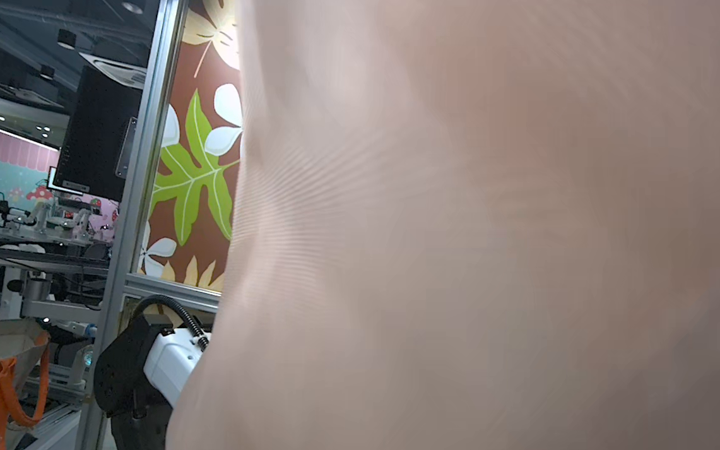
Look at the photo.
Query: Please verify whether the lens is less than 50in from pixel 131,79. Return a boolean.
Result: True
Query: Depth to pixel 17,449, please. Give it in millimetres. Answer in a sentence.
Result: In camera coordinates, pixel 17,449 has a depth of 706mm.
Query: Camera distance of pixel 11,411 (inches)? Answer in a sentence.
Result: Relative to the camera, pixel 11,411 sits at a depth of 25.5in.
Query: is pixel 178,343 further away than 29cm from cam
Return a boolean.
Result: True
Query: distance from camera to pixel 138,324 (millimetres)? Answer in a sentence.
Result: Looking through the camera, pixel 138,324 is about 432mm away.
